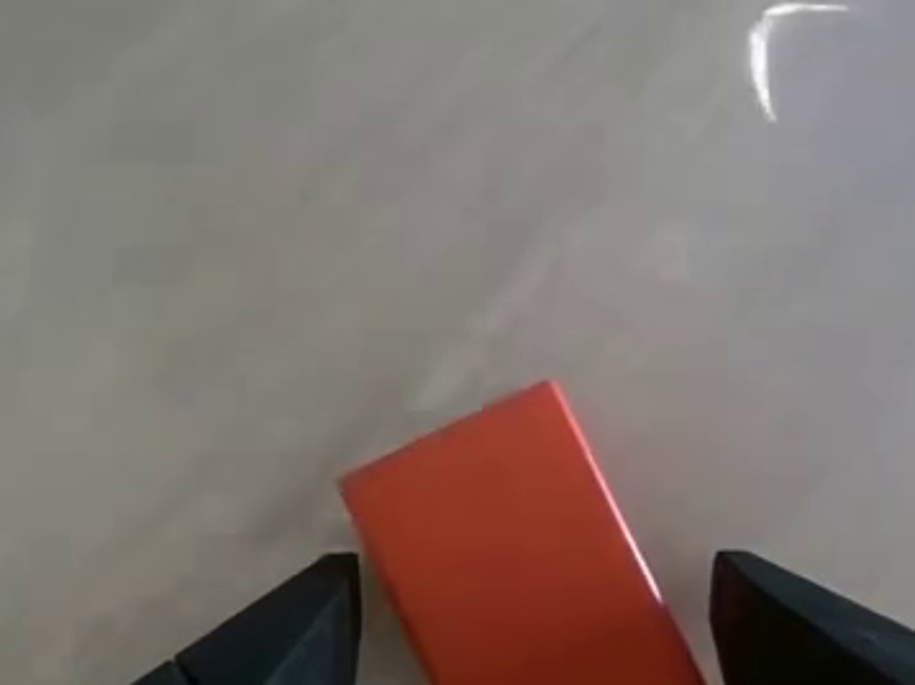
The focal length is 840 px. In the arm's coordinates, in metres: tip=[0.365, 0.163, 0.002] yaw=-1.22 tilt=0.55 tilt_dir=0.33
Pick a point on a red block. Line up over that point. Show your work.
Red block: pixel (544, 670)
Where the gripper would land: (556, 596)
Error right in the picture ≈ -0.003 m
Error up in the picture ≈ -0.008 m
Picture right, in the arm's axes = (cos(yaw), sin(yaw)) = (cos(-1.22), sin(-1.22)) = (0.344, -0.939)
Picture up, in the arm's axes = (-sin(yaw), cos(yaw)) = (0.939, 0.344)
Move = error right × picture right + error up × picture up = -0.003 × (0.344, -0.939) + (-0.008) × (0.939, 0.344) = (-0.009, 0.000) m
Target = tip + move = (0.365, 0.163) + (-0.009, 0.000) = (0.356, 0.163) m
Length of the move = √((-0.009)² + 0.000²) = 0.009 m
Already lined up (within 0.02 m)? 0.009 < 0.02, so yes
